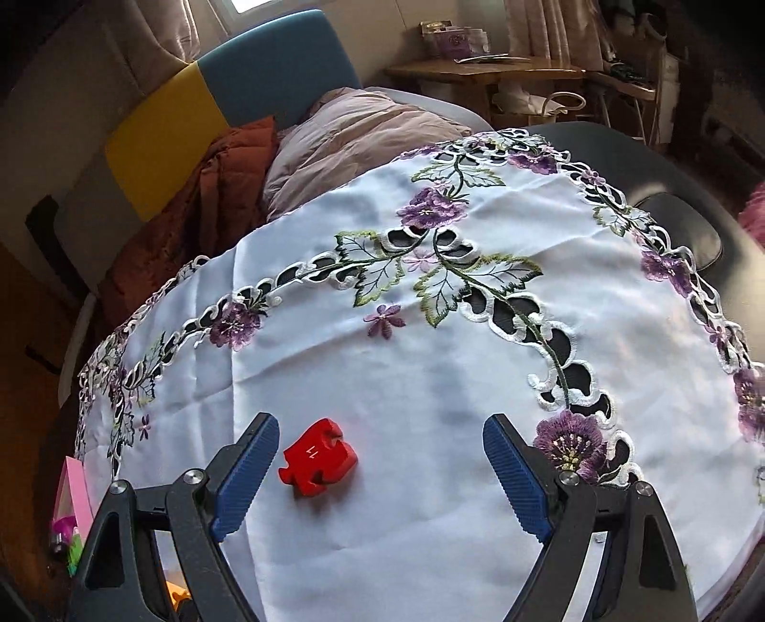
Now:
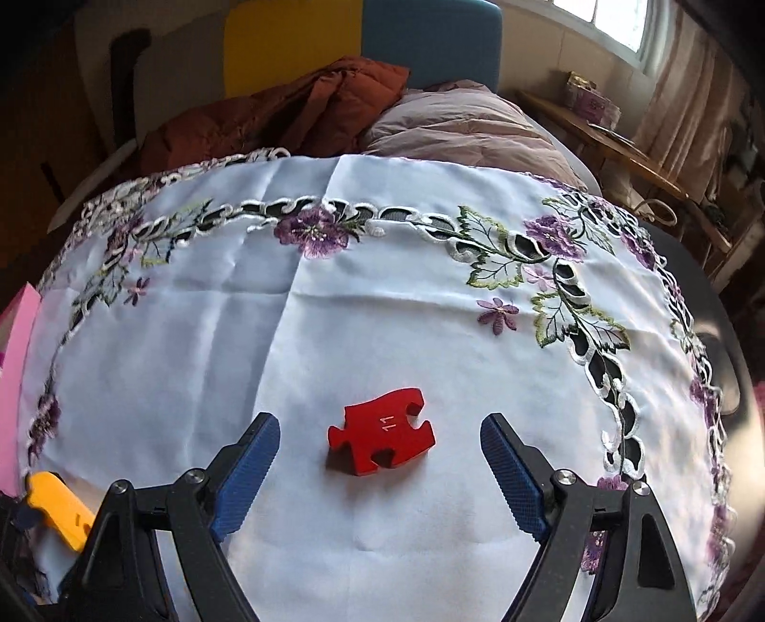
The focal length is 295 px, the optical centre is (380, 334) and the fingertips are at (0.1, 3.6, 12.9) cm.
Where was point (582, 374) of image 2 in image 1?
[486, 331]
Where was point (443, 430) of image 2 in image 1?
[366, 442]
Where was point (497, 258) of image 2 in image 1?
[376, 266]
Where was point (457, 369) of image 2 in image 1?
[363, 385]
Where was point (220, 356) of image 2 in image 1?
[209, 449]
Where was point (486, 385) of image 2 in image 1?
[389, 388]
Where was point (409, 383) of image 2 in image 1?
[323, 415]
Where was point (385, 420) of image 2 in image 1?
[310, 451]
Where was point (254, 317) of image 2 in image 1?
[219, 412]
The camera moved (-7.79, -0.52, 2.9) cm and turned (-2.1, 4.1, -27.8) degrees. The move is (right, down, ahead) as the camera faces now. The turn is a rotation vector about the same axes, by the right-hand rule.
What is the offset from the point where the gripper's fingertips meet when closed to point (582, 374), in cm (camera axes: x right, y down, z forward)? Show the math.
In image 1: (486, 331)
Lens distortion: too large to triangulate
Depth by eye ≈ 15.4 cm
Right of the camera ≈ 12.8 cm
Down from the camera ≈ 2.5 cm
Offset = (right, down, depth) − fingertips = (12.8, 2.5, 15.4) − (0.1, 3.6, 12.9) = (12.7, -1.1, 2.5) cm
Would the fingertips close on that exact spot? no
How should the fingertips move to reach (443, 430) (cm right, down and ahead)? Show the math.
In image 1: (366, 442)
Lens distortion: small
With the camera's turn undone = (366, 442) rotated by (2.1, -4.1, 27.8) degrees = (299, 408)
Shift in x = 299 − 443 = -144 px
Pixels from centre = 299 − 380 = -81 px
Depth = (focal length × move right − pixels from centre × move ahead) ÷ shift = (295 × (-7.79) − (-81) × 2.9) ÷ (-144) = (-2298.05 − (-234.9)) ÷ (-144) = -2063.15 ÷ (-144) = 14.3 cm
Right of the camera ≈ 3.2 cm
Down from the camera ≈ 4.9 cm
Offset = (right, down, depth) − fingertips = (3.2, 4.9, 14.3) − (0.1, 3.6, 12.9) = (3.1, 1.3, 1.4) cm
Would the fingertips close on that exact spot? maybe
